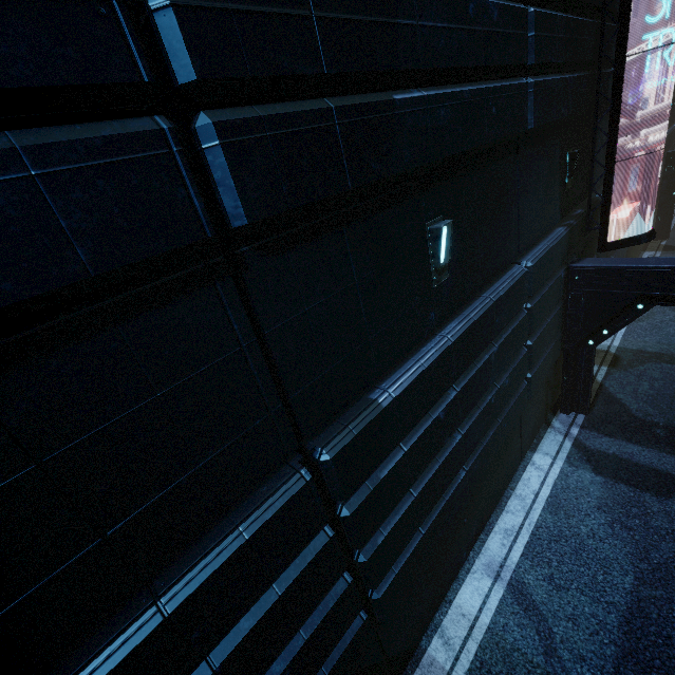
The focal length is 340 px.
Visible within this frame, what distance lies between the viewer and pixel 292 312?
10.7 feet

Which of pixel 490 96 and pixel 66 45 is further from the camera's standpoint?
pixel 490 96

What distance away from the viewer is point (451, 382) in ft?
17.5

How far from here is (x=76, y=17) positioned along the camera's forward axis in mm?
1755

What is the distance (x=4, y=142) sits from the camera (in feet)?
5.49

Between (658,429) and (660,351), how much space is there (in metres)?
4.33

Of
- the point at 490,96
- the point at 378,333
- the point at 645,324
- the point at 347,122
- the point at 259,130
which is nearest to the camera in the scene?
the point at 259,130

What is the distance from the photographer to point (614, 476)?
864cm

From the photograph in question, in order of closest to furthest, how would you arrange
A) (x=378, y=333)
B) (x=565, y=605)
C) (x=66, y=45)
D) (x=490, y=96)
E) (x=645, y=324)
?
(x=66, y=45) → (x=378, y=333) → (x=490, y=96) → (x=565, y=605) → (x=645, y=324)

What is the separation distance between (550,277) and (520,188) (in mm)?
2848

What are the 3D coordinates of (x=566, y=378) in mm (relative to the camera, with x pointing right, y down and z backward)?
(6895, 1244, -10161)

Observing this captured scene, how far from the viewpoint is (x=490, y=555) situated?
25.5ft

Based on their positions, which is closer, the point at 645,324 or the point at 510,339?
the point at 510,339

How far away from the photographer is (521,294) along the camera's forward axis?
6.82m

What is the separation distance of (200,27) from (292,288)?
1.89 meters

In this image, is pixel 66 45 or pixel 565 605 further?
pixel 565 605

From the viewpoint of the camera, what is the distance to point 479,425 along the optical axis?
6399mm

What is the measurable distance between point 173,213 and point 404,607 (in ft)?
23.2

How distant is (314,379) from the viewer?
3.60m

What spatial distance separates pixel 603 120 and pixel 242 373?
12668mm

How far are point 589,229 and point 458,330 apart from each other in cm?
714

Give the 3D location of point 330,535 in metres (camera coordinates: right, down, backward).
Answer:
(-0.09, 2.28, -3.89)

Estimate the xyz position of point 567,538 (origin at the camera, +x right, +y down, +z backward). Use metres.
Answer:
(5.24, 4.57, -7.68)
